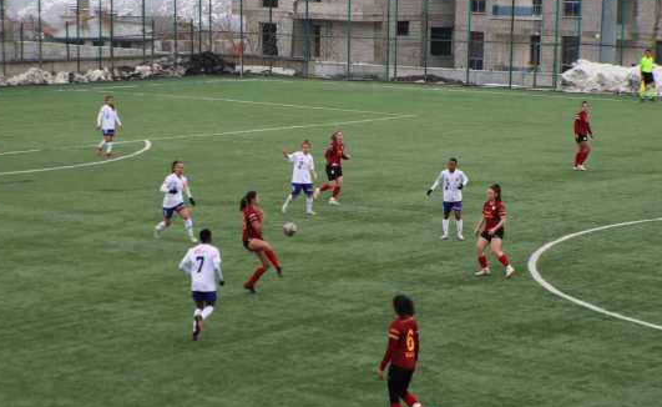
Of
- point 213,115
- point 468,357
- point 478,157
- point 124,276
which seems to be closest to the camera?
point 468,357

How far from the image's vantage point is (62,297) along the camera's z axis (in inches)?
886

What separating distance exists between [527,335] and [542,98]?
1742 inches

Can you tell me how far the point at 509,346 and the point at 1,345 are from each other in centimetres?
851

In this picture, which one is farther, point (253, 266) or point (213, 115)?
point (213, 115)

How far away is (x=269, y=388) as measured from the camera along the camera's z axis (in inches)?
688

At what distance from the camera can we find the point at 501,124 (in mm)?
51256

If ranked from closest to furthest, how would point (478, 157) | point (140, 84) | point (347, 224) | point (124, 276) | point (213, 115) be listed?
point (124, 276) → point (347, 224) → point (478, 157) → point (213, 115) → point (140, 84)

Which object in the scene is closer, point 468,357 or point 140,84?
point 468,357

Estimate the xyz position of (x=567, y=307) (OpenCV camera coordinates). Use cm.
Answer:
(448, 197, 2221)

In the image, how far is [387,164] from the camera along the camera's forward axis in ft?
131

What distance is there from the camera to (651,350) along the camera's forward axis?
64.3ft

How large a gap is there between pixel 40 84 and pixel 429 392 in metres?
58.2

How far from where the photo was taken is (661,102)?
59870 mm

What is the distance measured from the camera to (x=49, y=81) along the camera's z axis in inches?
2835

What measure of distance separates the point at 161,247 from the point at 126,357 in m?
8.39

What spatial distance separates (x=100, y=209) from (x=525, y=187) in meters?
12.6

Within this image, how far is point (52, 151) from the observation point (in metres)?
42.8

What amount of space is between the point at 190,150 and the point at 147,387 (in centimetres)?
2652

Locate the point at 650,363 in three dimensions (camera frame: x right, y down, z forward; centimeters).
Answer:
(514, 258, 1891)

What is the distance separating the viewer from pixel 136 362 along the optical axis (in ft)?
61.1

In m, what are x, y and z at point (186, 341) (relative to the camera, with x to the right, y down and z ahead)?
(-2.46, 2.34, 19.84)

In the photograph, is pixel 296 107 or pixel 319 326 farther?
pixel 296 107
